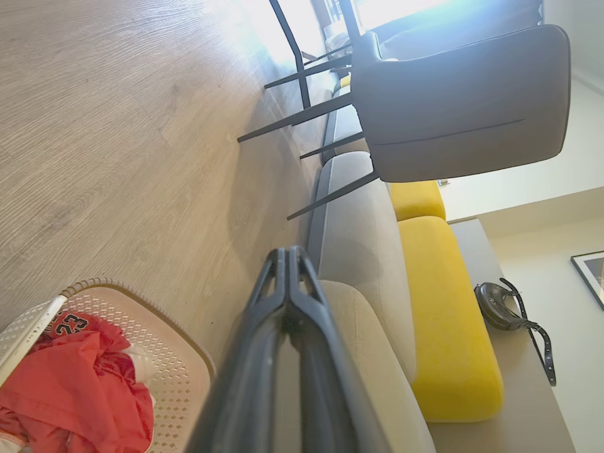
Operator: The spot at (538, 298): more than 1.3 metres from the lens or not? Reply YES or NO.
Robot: YES
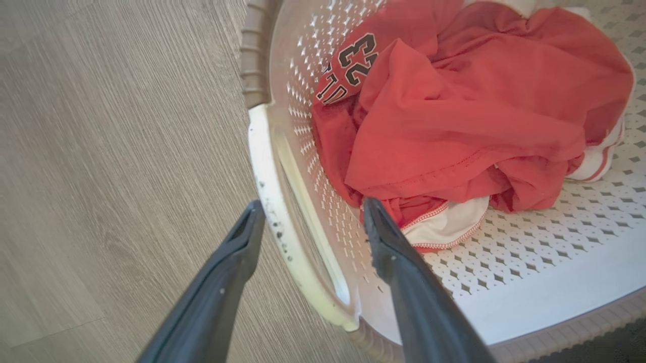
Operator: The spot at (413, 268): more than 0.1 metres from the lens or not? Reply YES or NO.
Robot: NO
